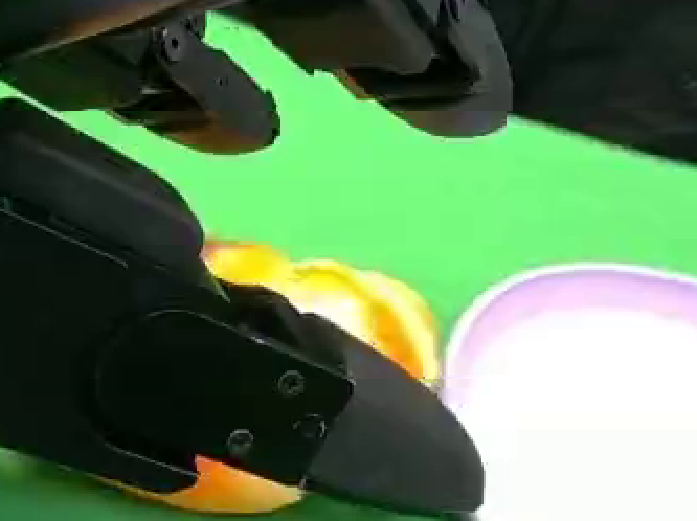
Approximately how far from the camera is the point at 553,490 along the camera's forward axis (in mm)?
220

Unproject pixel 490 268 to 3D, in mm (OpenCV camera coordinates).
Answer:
(56, 3, 325)

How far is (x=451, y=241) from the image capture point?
0.337 metres

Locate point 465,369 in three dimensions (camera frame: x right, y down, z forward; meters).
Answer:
(0.032, 0.030, 0.233)

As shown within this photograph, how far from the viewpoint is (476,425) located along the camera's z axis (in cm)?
22.8

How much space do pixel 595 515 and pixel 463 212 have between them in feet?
0.562

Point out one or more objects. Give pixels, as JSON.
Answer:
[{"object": "bread", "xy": [323, 300]}]

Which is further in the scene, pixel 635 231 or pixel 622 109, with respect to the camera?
pixel 622 109

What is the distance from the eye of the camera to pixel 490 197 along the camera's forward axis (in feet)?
1.260

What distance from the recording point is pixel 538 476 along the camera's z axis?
224mm

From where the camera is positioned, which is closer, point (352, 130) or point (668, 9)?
point (352, 130)

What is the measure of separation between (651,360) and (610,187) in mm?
170

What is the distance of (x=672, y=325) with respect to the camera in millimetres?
297

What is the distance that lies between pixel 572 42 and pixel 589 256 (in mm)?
503

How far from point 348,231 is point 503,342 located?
0.088m

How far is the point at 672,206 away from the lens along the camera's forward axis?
16.80 inches

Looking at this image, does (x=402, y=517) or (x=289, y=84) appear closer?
(x=402, y=517)

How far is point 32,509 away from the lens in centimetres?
18.3
